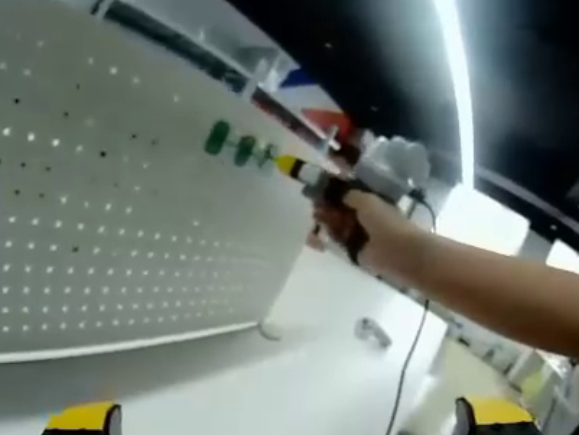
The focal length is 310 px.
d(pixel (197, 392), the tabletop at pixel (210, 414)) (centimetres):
4.1
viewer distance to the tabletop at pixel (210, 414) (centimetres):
32.7
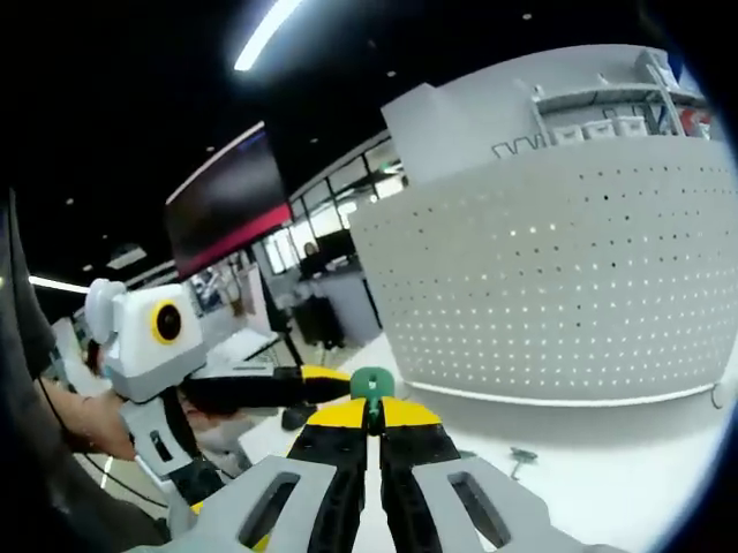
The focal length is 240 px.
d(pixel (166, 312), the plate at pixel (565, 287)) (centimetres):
37.9
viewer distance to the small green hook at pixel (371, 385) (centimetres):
12.7
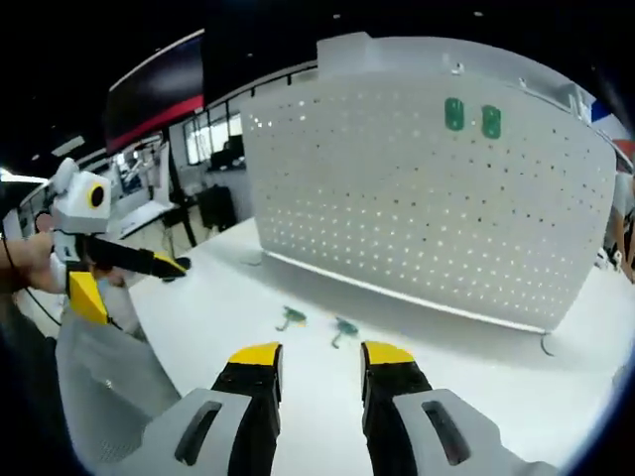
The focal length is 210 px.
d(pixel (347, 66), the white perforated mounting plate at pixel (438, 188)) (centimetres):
283.8
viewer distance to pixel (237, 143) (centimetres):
260.6
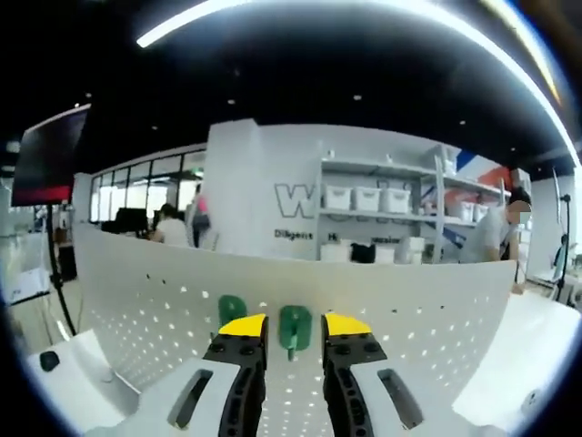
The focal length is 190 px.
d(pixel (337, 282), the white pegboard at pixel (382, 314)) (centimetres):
4.8
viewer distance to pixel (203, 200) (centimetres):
247.2
